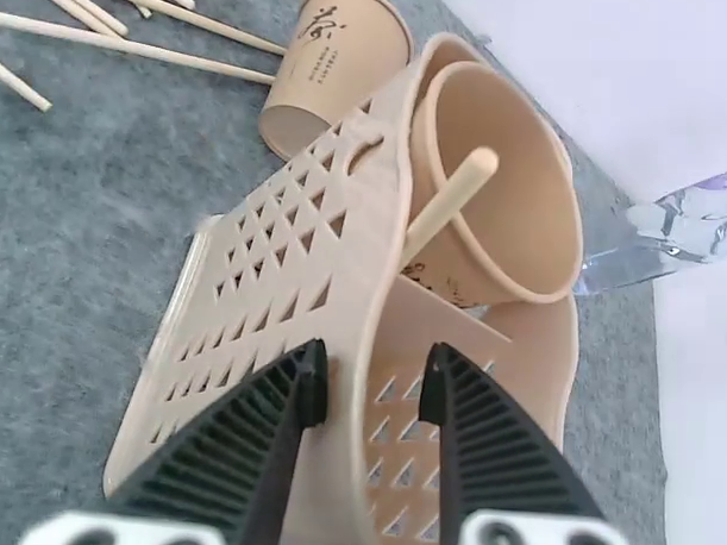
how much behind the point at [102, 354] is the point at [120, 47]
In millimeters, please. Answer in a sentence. The range offset of the point at [120, 47] beyond the point at [102, 354] is 36 millimeters.
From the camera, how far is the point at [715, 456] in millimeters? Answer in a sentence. The range from the camera to the point at [715, 456] is 475 millimeters.
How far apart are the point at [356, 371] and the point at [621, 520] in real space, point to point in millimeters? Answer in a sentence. The Euclidean distance from the point at [356, 371] to the point at [621, 520] measures 413 millimeters.
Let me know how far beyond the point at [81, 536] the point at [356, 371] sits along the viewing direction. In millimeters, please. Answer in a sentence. The point at [356, 371] is more remote from the camera than the point at [81, 536] by 50 millimeters.
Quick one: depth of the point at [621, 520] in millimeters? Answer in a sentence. Seen from the camera, the point at [621, 520] lies at a depth of 430 millimeters.
